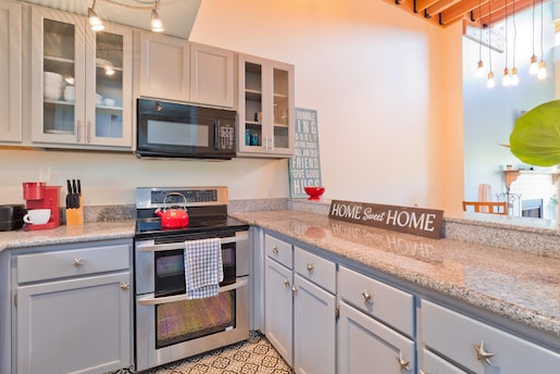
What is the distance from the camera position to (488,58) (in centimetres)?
441

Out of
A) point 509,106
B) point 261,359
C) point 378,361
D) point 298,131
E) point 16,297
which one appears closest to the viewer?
point 378,361

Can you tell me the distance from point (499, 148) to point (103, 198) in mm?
5336

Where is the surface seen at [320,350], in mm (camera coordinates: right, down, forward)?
(202, 807, 1436)

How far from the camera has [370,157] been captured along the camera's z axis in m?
3.62

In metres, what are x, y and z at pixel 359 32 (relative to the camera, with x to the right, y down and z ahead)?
(1.01, -1.96, 3.58)

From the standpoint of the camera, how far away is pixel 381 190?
3.71 m

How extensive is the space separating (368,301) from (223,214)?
64.5 inches

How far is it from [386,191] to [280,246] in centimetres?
243

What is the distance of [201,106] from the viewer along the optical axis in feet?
7.35

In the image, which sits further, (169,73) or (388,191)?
(388,191)

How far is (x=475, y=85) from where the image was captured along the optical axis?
4.20 meters

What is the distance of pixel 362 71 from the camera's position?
11.8ft

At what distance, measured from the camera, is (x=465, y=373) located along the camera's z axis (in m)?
0.79

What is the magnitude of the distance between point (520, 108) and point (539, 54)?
1.37m

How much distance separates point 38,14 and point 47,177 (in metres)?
1.05

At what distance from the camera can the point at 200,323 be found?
197 cm

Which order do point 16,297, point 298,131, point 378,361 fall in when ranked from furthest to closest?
1. point 298,131
2. point 16,297
3. point 378,361

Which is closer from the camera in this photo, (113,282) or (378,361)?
(378,361)

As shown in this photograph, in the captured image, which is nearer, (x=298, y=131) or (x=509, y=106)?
(x=298, y=131)

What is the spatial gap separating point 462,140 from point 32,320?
487cm

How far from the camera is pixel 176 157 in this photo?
2.17 m

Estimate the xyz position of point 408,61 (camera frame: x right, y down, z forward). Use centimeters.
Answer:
(183, -178, 401)
